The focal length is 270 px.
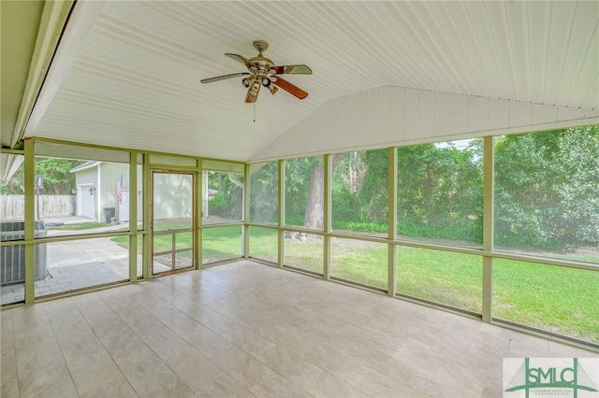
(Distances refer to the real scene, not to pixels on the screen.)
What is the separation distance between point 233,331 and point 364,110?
3.72m

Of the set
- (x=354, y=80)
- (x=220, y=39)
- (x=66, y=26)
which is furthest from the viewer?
(x=354, y=80)

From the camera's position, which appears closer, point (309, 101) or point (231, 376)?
point (231, 376)

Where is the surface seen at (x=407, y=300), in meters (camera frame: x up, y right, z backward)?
(-1.55, 1.65, -4.14)

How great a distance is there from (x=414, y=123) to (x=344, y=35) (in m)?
1.87

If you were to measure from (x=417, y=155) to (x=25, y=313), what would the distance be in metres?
5.88

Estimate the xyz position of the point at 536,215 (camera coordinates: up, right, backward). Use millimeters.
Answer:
(-196, 2845, -3258)

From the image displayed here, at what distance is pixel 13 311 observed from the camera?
12.1 ft

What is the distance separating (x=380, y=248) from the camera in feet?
14.9

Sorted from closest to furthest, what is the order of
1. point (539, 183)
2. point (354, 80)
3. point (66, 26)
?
1. point (66, 26)
2. point (539, 183)
3. point (354, 80)

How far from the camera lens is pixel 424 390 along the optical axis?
7.36 ft

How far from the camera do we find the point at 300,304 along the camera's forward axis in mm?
3992

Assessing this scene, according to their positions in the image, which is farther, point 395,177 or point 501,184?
point 395,177

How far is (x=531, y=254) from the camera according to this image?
3.27 m

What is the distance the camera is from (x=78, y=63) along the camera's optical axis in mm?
2793

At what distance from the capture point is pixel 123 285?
477 centimetres

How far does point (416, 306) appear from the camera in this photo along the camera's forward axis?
3932mm

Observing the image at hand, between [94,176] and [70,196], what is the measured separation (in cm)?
50

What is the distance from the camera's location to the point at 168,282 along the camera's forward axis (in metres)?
4.93

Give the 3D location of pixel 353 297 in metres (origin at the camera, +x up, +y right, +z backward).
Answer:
(-1.55, 0.85, -4.27)

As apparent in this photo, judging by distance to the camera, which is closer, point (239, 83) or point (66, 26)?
point (66, 26)

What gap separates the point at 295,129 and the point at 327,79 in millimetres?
1640

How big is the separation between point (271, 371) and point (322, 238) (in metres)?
3.09
